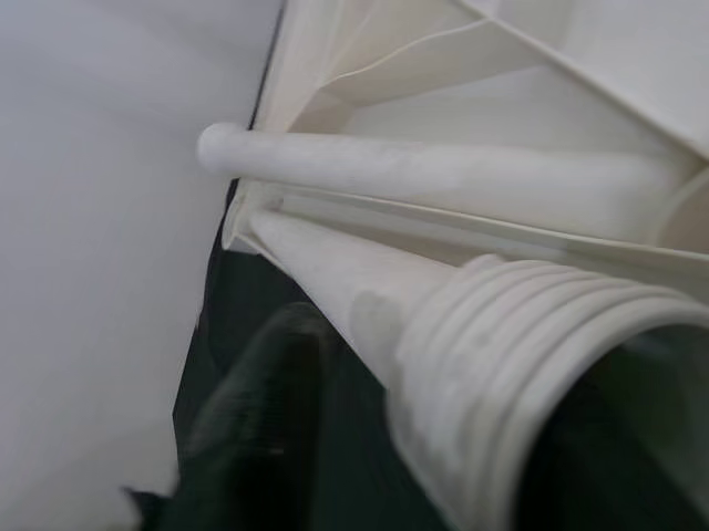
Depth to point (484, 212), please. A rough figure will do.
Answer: 12 cm.
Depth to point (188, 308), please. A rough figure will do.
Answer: 64 cm.
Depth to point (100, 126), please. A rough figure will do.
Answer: 53 cm.
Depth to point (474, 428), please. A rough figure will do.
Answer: 7 cm.
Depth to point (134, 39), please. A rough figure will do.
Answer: 52 cm.
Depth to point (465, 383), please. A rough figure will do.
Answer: 7 cm.
